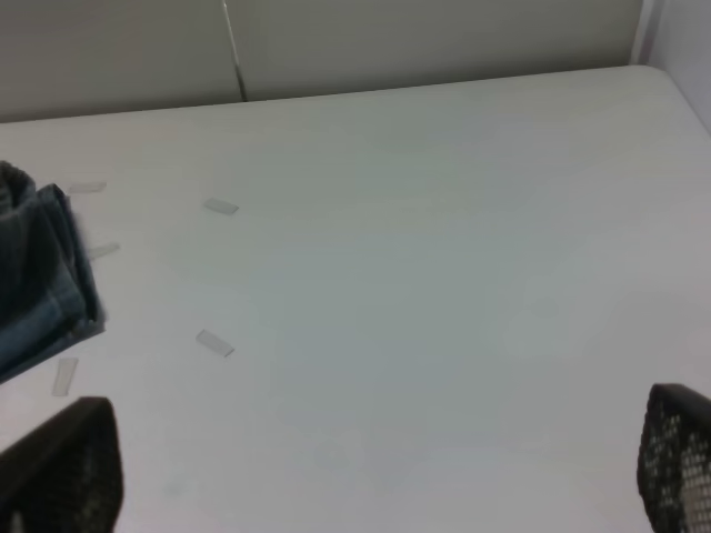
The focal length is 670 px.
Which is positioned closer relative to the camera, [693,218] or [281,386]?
[281,386]

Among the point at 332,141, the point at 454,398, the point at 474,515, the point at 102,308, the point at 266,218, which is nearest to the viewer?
the point at 474,515

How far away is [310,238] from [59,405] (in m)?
0.218

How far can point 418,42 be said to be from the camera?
0.681 metres

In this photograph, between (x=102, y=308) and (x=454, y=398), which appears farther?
(x=102, y=308)

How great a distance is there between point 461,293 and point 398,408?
0.106 metres

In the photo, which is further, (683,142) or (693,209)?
(683,142)

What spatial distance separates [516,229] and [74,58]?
1.493 feet

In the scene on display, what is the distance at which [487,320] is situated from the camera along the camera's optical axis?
1.566ft

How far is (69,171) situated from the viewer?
62.8 centimetres

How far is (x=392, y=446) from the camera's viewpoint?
1.369 feet

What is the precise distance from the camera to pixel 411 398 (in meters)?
0.440

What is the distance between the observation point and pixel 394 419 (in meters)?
0.430

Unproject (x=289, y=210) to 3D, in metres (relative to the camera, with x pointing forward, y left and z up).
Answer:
(0.571, 0.058, 0.049)

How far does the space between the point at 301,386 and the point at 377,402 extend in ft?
0.171

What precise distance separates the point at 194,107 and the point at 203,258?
8.62 inches

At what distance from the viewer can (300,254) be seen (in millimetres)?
534

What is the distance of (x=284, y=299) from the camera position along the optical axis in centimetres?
50.4

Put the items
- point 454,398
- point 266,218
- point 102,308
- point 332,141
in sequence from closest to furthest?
1. point 454,398
2. point 102,308
3. point 266,218
4. point 332,141

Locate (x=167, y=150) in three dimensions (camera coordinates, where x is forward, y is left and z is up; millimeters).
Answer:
(640, 180, 111)

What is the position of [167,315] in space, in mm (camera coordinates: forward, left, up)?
(501, 141, -35)

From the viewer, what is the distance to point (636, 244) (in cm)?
51.6

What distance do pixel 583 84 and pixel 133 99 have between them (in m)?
0.452
